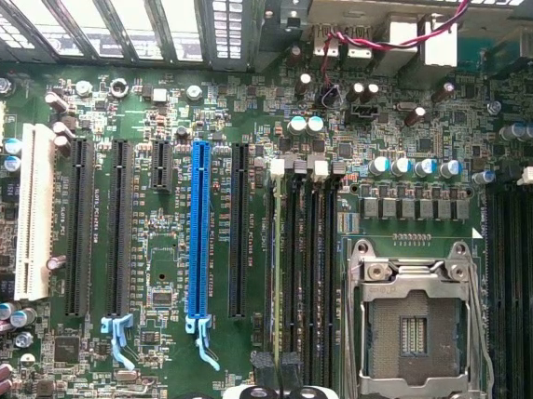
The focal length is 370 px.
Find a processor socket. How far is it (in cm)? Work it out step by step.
Location: (414, 325)
Endpoints: (343, 331), (480, 335)
Size in the image = √((480 − 343)² + (335 − 331)²) = 137 px
True size ≈ 7.7 cm
Distance = focal length × true size ÷ size in the image = 370 × 7.7 ÷ 137 = 20.8 cm
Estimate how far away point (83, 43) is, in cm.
17.5
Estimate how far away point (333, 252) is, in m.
0.196
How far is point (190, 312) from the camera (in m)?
0.183
